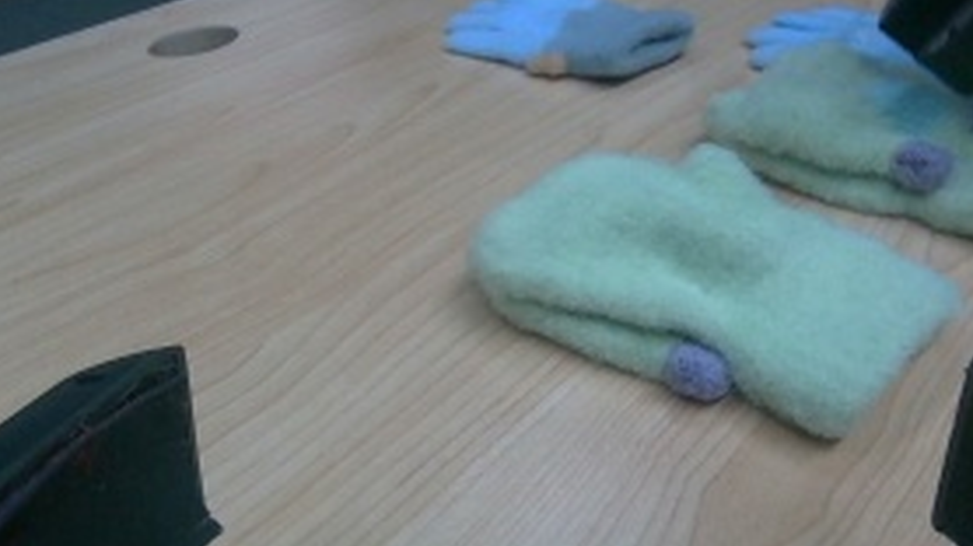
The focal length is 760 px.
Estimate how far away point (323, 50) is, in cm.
39.3
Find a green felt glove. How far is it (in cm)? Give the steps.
Pixel: (649, 260)
Opposite edges: (523, 196), (906, 360)
Span in the image = √((906 - 523)² + (360 - 196)²) = 417 px
Physical span ≈ 10.3 cm
Distance = focal length × physical span / span in the image = 760 × 10.3 / 417 = 18.8 cm
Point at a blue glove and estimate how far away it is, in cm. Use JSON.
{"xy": [554, 29], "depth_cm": 35.8}
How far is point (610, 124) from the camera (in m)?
0.301
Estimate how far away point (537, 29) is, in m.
0.362
